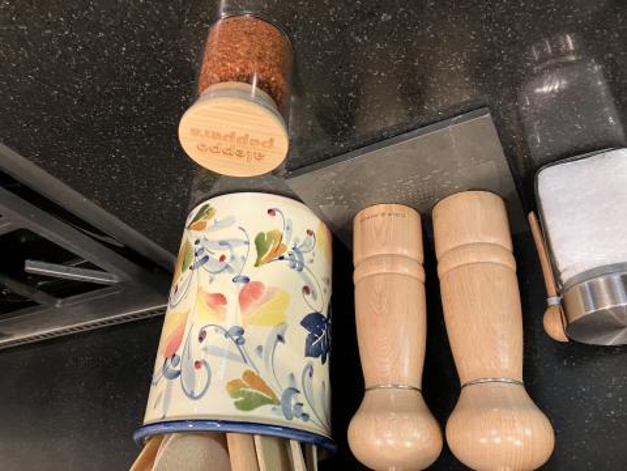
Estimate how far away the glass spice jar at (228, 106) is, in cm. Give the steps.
Edges: (236, 16), (236, 178)
Actual span ≈ 10.7 cm
Apparent span = 178 − 16 = 162 px
Focal length ≈ 610 px
Distance = focal length × actual span / apparent span = 610 × 10.7 / 162 = 40.3 cm
